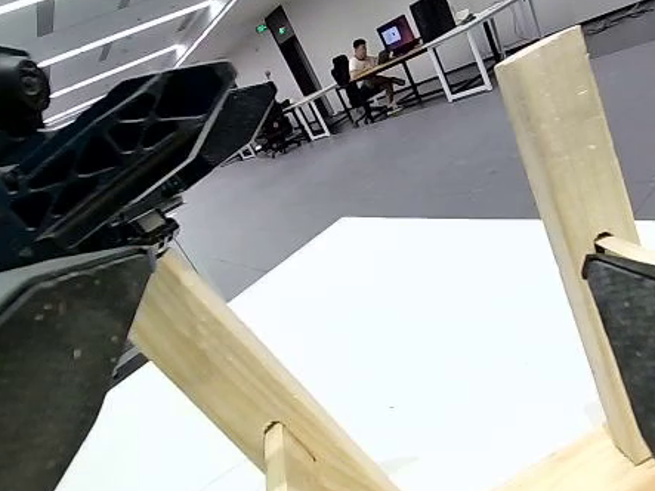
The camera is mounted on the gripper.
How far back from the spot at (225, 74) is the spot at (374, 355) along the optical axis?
Around 315 mm.
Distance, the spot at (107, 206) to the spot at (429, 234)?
Around 526 mm.
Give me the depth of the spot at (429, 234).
Around 622 mm.
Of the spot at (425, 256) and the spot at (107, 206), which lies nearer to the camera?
The spot at (107, 206).
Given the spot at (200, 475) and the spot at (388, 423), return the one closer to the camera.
The spot at (388, 423).
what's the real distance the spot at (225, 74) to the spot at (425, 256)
Around 471 mm.
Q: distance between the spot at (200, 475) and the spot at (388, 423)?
Around 185 mm.
